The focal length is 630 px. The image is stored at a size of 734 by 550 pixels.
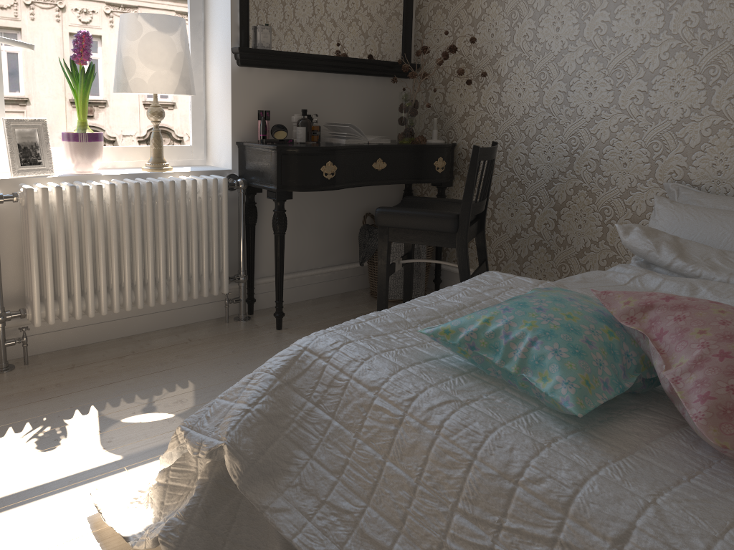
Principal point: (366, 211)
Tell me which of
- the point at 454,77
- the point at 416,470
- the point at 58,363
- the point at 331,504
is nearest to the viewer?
the point at 416,470

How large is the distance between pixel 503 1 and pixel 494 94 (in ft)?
1.45

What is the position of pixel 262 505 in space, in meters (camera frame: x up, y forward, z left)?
(-0.53, 1.14, 0.19)

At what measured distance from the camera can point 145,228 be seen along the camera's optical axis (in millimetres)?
2573

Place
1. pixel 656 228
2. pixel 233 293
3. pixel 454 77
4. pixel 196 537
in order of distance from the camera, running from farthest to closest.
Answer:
pixel 454 77
pixel 233 293
pixel 656 228
pixel 196 537

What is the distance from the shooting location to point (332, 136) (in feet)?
10.1

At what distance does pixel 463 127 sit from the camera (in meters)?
3.29

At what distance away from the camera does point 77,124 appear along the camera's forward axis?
8.41 ft

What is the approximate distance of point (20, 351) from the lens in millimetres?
2436

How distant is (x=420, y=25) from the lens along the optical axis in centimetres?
348

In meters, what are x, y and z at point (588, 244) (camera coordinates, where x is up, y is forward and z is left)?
(-0.15, 2.79, -0.98)

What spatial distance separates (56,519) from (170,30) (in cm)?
184

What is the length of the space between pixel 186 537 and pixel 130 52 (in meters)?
1.97

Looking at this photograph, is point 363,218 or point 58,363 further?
point 363,218

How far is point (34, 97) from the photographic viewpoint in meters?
2.59

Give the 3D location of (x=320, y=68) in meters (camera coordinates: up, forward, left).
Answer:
(0.70, 3.11, 0.23)

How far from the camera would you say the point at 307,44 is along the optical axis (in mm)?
3078

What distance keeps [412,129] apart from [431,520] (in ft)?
8.00

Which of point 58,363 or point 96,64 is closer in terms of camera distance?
point 58,363

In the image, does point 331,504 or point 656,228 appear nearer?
point 331,504

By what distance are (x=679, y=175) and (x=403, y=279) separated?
126 cm

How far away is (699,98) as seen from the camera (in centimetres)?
238

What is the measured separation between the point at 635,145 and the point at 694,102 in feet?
0.91
